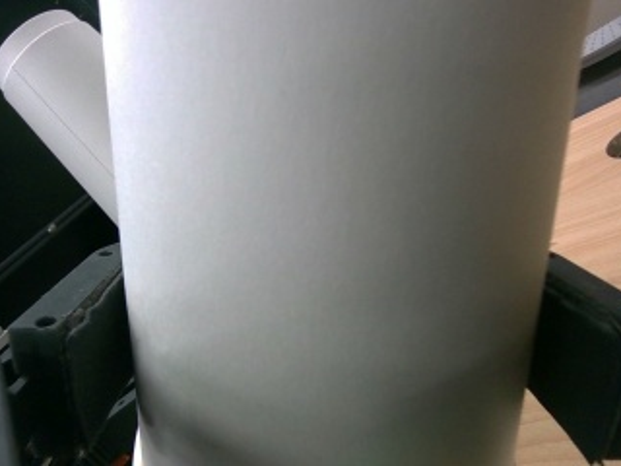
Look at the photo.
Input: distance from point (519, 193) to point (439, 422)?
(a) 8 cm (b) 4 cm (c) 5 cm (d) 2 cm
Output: b
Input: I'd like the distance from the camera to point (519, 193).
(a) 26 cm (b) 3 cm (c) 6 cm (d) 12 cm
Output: c
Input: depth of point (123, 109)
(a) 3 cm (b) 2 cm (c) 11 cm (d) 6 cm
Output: d
